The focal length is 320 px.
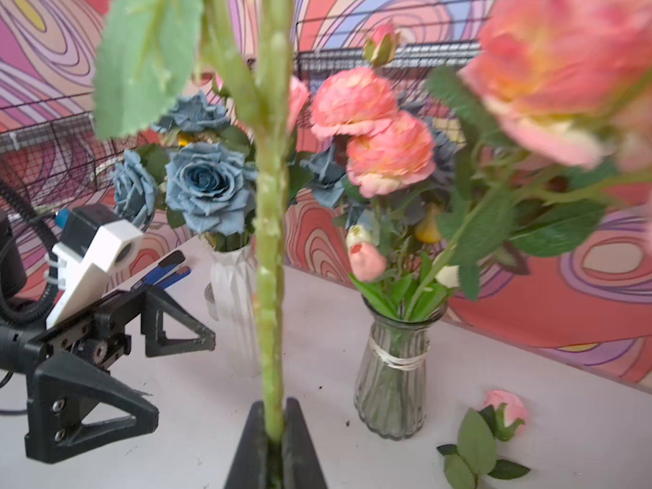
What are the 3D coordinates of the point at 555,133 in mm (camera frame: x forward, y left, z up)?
(121, -77, 36)

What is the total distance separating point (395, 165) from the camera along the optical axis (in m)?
0.284

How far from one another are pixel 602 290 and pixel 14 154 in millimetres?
1053

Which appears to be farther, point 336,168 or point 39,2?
point 39,2

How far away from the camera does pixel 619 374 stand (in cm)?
61.5

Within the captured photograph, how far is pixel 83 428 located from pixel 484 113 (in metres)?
0.289

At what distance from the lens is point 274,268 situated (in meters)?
0.077

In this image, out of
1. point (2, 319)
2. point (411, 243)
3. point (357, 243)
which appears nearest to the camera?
point (2, 319)

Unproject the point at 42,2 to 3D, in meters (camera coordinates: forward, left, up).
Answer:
(0.531, 0.548, 0.438)

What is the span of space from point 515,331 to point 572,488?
248 millimetres

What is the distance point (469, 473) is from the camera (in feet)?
1.423

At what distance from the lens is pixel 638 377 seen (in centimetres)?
60.3

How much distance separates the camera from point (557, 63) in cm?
11.7

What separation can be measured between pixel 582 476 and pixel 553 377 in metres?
0.148

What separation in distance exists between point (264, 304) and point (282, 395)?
0.075ft

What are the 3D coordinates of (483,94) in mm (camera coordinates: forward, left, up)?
(129, -57, 52)

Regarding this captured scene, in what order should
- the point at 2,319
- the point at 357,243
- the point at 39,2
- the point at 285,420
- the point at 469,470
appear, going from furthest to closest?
1. the point at 39,2
2. the point at 469,470
3. the point at 357,243
4. the point at 2,319
5. the point at 285,420

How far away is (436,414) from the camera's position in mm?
531

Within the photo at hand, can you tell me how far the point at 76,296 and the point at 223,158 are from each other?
0.589 feet

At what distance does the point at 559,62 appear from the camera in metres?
0.117

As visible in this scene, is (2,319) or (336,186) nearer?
(2,319)

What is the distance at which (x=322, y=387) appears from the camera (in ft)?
1.819

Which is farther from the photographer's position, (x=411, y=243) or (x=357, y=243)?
(x=411, y=243)
